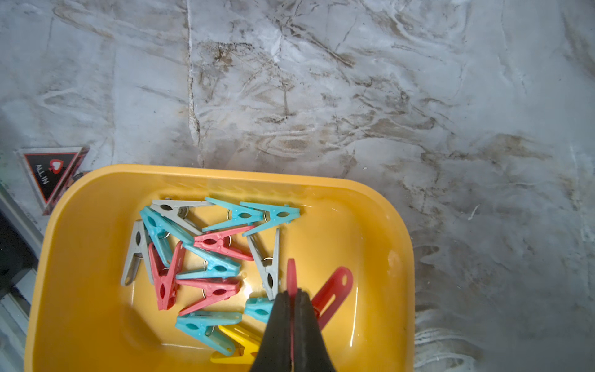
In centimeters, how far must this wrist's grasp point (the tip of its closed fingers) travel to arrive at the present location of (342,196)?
9.4

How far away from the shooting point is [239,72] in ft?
0.713

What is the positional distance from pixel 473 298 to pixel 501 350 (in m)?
0.047

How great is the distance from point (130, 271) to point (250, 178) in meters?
0.148

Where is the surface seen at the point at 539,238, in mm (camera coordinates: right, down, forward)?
(234, 48, 197)

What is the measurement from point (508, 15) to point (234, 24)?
0.288 meters

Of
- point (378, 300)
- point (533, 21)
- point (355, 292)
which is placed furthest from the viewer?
point (533, 21)

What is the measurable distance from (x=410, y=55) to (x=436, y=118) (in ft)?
0.218

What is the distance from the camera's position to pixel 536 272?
19.5 cm

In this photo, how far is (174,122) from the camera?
0.213 meters

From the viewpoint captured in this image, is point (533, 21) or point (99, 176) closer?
point (99, 176)

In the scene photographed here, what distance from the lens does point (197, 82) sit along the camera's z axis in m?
0.217

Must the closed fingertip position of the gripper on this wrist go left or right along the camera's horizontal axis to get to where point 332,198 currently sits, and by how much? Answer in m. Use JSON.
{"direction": "right", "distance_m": 0.034}

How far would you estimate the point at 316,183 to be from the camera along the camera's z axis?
143 millimetres

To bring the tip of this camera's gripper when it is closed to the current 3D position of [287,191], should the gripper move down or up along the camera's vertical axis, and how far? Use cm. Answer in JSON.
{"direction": "up", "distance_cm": 4.5}

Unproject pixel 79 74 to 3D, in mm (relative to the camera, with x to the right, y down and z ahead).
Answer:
(-226, -109, 220)

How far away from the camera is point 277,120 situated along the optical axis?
212 millimetres

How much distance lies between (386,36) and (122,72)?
280 millimetres

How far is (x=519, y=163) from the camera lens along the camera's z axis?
204 millimetres

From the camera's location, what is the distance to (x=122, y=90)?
21.7 cm

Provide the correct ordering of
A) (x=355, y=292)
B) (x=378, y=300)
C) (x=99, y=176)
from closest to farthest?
(x=99, y=176) < (x=378, y=300) < (x=355, y=292)

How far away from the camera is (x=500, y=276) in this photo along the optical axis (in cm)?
19.5

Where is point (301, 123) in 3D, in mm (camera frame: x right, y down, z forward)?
(8, -58, 212)

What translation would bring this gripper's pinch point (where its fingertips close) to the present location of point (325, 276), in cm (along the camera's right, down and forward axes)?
(2.9, 2.9, 9.9)

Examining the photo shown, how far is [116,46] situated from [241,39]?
134 mm

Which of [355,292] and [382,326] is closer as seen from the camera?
[382,326]

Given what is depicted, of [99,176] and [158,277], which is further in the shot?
[158,277]
